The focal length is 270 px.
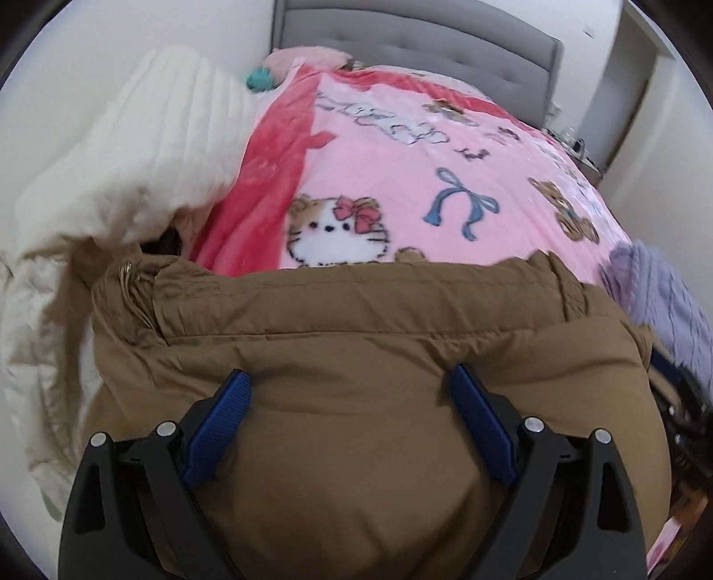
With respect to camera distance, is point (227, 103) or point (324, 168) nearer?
point (227, 103)

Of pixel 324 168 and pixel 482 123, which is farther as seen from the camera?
pixel 482 123

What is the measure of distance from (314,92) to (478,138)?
0.49 metres

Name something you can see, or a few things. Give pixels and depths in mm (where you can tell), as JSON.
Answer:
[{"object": "brown padded jacket", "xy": [357, 321], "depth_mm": 139}, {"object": "cream quilted garment", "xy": [133, 156]}, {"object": "pink cartoon blanket", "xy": [401, 179], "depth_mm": 394}]

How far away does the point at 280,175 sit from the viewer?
35.7 centimetres

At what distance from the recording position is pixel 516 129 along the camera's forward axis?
0.74 metres

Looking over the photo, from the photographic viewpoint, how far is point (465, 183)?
1.384 feet

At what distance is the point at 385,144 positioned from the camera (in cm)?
46.5

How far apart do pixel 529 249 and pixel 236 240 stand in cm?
40.1

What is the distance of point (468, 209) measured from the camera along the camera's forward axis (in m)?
0.38

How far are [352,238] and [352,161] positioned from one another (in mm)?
186

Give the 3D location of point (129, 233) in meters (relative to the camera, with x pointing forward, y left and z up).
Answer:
(0.148, 0.167, 0.049)

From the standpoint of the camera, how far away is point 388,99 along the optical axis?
673 millimetres

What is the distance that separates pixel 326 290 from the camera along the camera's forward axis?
0.14 metres

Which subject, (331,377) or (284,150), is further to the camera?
(284,150)

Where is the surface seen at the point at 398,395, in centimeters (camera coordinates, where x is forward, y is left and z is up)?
(12.0, -2.0, -4.4)

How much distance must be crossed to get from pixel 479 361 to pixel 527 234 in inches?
13.67

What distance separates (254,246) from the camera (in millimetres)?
281
